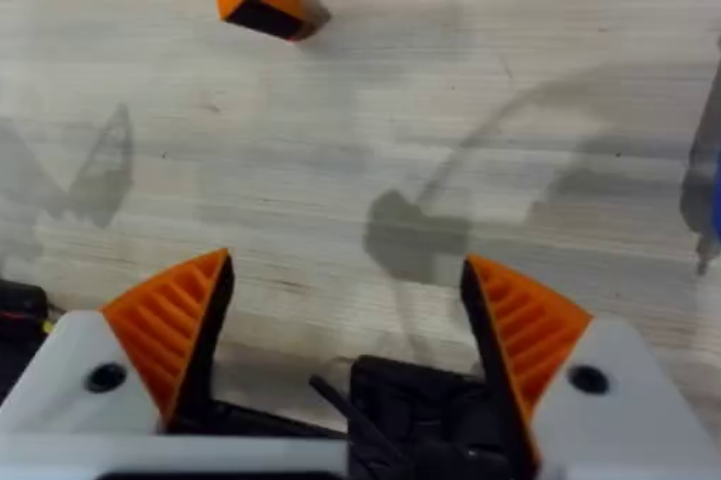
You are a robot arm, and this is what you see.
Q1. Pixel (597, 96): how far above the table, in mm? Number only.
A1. 0

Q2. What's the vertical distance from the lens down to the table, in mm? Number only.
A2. 334

